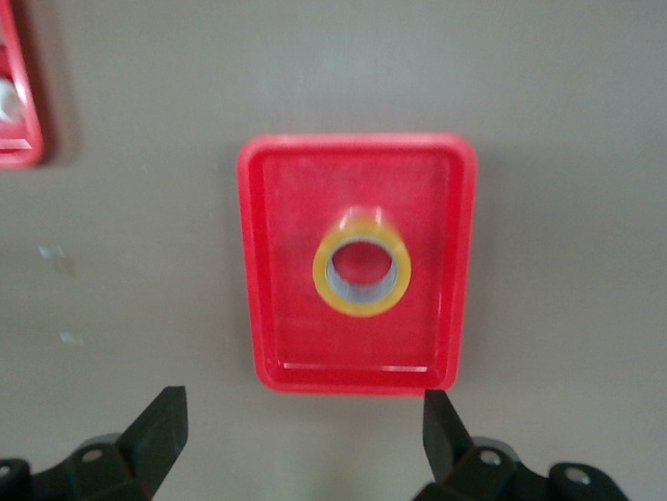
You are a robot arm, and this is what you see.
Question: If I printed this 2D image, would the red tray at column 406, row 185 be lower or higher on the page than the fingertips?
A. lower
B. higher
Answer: B

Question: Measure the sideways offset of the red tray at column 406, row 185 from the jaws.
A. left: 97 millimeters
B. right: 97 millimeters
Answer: B

